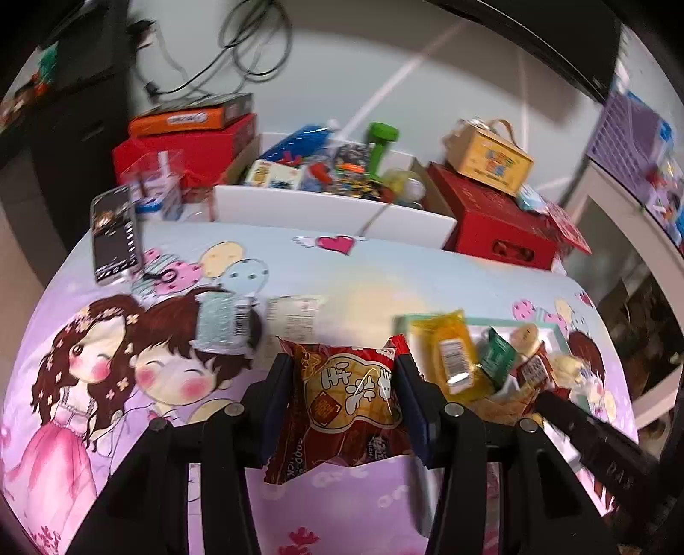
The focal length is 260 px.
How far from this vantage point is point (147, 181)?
400 millimetres

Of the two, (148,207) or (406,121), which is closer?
(148,207)

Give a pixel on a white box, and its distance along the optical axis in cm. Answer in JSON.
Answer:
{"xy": [334, 211], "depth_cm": 40.3}

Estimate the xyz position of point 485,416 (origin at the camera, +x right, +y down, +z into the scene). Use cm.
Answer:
(14.3, 12.2, 21.1)

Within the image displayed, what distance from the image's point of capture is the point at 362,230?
429mm

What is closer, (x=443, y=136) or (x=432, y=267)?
(x=432, y=267)

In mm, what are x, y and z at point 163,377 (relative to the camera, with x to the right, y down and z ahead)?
(-172, 81, 203)

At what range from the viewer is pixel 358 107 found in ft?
1.738

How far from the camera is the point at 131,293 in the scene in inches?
9.89

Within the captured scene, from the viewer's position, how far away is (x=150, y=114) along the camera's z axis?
0.351 metres

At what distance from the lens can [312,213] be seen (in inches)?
15.87

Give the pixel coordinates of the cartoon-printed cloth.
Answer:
(86, 384)

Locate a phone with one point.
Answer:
[115,232]

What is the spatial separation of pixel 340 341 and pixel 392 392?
17.0 cm

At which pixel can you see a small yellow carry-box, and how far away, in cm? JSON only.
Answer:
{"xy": [491, 157], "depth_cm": 51.1}

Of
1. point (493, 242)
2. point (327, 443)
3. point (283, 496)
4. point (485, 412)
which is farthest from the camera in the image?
point (493, 242)

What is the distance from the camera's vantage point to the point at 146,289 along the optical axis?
10.19 inches

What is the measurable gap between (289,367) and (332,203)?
333mm

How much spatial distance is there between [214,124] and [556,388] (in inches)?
27.04

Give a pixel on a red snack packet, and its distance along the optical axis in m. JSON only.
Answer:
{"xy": [349, 394], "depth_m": 0.103}

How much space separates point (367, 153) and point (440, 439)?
24.94 inches

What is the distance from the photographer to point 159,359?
21.4 centimetres
